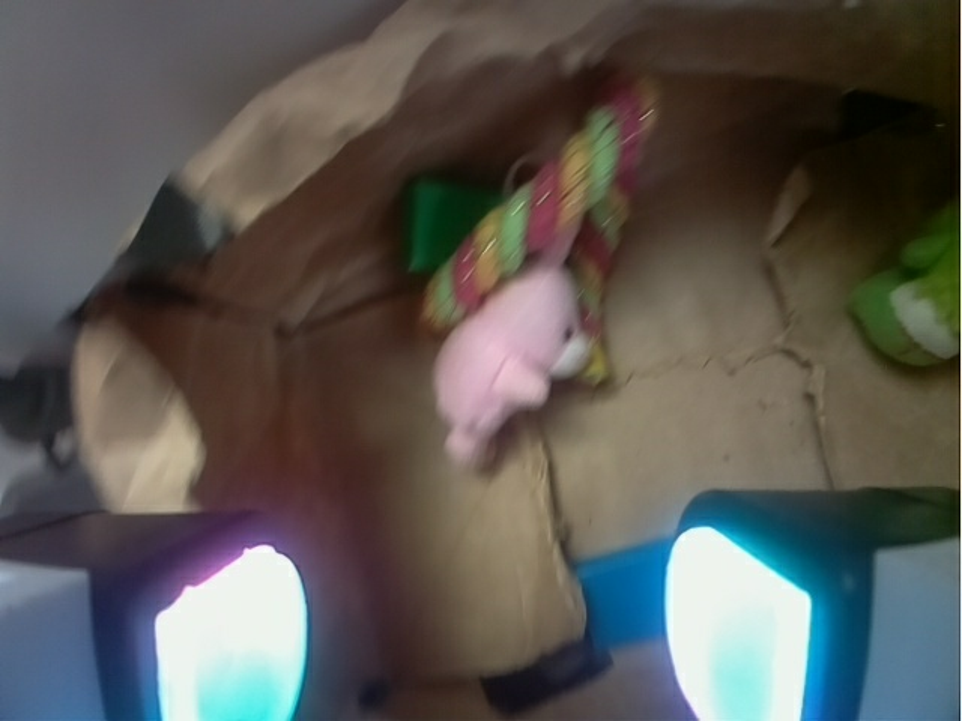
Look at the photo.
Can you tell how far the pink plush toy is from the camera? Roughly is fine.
16 cm.
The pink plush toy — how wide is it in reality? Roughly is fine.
It's about 4 cm across.
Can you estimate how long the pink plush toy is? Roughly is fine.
Approximately 6 cm.
